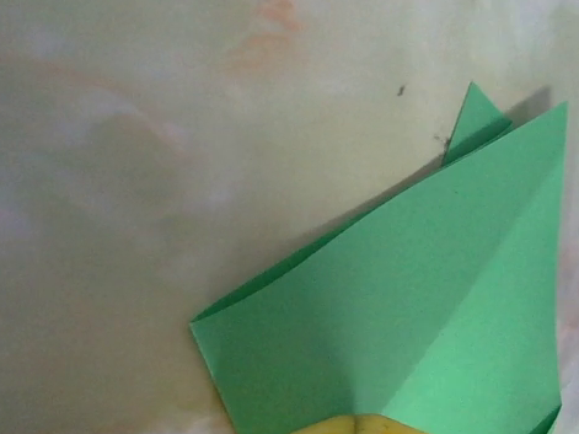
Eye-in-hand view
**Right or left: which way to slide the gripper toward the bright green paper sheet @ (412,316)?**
right

